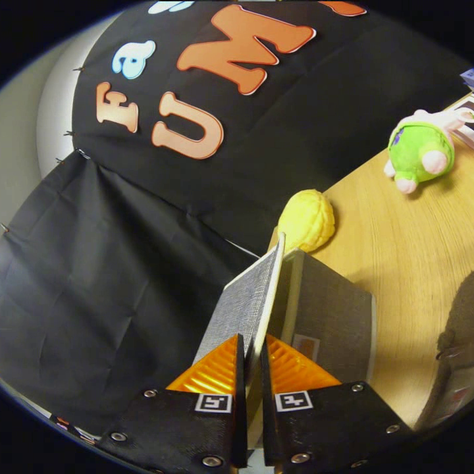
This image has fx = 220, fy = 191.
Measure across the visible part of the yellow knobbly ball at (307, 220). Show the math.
Actual size: about 13.3 cm
Opposite edges: (278, 220), (334, 220)
Size in pixels = 334 - 278 = 56 px
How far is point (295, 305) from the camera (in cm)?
19.1
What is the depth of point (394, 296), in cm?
26.1
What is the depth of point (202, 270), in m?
0.938
